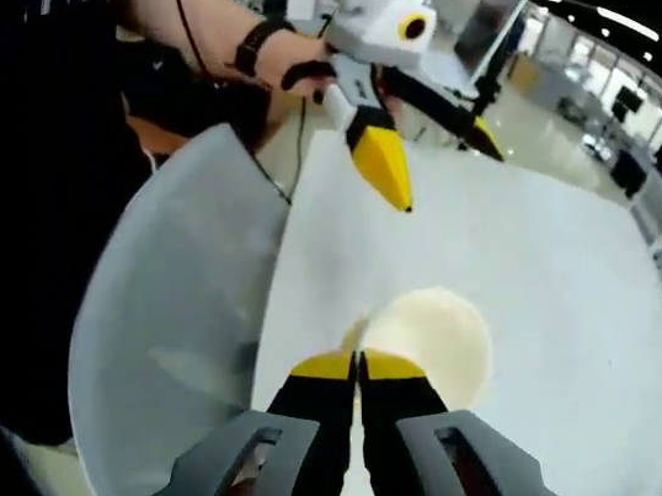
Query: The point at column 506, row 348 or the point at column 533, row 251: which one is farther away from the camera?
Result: The point at column 533, row 251 is deeper.
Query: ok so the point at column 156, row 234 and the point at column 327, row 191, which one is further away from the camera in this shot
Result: The point at column 327, row 191 is deeper.
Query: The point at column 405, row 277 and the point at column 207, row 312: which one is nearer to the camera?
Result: Should be the point at column 207, row 312.
